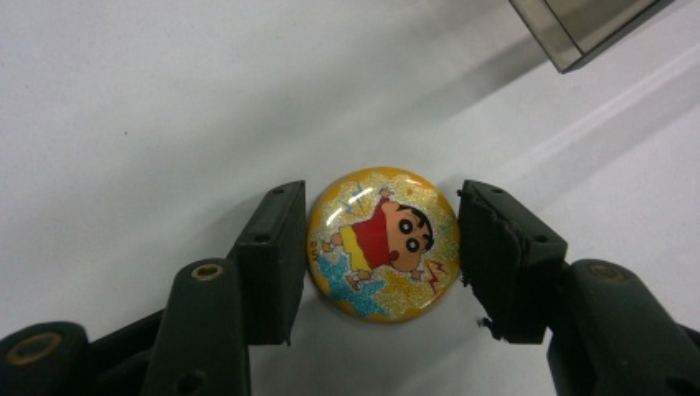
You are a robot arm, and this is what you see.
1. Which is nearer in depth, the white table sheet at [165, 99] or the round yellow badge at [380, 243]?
round yellow badge
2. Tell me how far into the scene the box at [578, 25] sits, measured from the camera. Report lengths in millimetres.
77
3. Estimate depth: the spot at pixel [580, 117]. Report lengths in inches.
4.6
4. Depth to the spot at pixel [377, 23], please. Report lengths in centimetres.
12.2
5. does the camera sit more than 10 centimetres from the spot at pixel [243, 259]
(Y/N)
N
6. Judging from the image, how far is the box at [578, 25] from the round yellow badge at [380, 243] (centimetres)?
6.6
